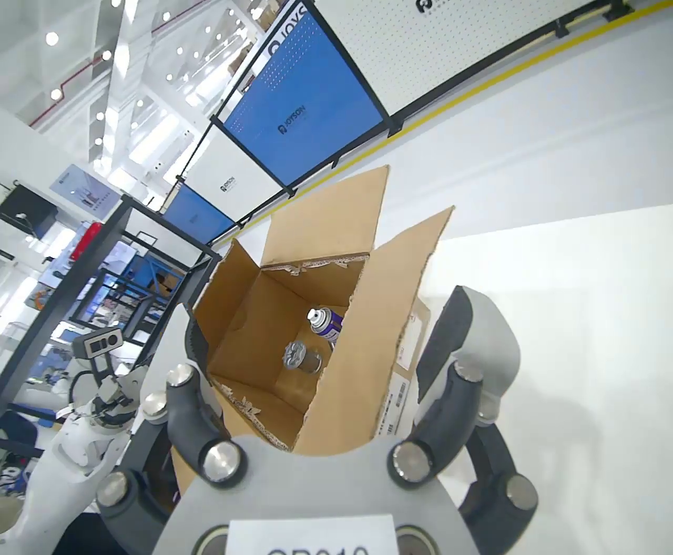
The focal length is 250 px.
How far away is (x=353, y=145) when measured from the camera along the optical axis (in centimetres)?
231.3

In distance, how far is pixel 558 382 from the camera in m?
0.245

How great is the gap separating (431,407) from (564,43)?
234.4 cm

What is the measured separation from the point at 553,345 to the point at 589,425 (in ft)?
0.261

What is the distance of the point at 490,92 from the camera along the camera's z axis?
1494 millimetres

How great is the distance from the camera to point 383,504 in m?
0.059

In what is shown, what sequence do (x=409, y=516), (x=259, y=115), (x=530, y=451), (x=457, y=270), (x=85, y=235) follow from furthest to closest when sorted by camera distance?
1. (x=259, y=115)
2. (x=85, y=235)
3. (x=457, y=270)
4. (x=530, y=451)
5. (x=409, y=516)

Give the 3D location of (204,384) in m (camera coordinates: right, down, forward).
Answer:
(-0.039, 0.033, 0.084)

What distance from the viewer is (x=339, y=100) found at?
1994 millimetres

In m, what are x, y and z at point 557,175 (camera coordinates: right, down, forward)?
(0.960, -0.452, 0.964)

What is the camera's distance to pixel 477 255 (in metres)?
0.375

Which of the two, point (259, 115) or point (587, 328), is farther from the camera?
point (259, 115)

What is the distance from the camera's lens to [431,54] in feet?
5.276

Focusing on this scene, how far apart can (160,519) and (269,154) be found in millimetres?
2889

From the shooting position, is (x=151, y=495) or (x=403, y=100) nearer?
(x=151, y=495)

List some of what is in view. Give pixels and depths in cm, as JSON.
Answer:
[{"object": "box", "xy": [246, 315], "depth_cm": 49.5}, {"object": "spray can", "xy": [324, 323], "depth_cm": 41.2}]

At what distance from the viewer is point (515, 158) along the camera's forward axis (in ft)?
3.762

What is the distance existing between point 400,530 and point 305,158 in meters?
2.803
